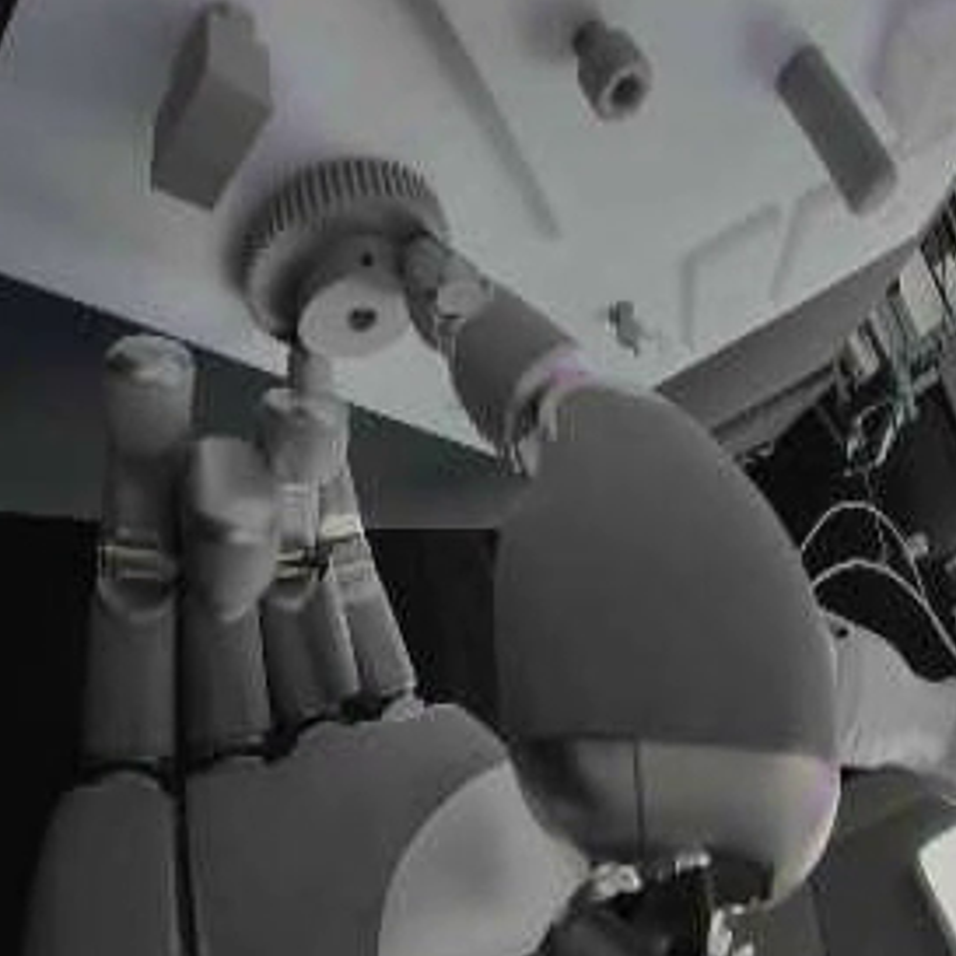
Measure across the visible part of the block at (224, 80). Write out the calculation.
Physical span ≈ 2.9 cm
Edges: (185, 200), (247, 14)
Span in pixels = √((247 - 185)² + (200 - 14)²) = 196 px
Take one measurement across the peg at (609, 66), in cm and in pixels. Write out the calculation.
Physical span ≈ 1.7 cm
Edges: (588, 23), (632, 111)
Span in pixels = √((632 - 588)² + (111 - 23)²) = 98 px
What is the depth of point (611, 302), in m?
0.209
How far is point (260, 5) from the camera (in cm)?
6.9
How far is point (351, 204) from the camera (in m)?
0.104
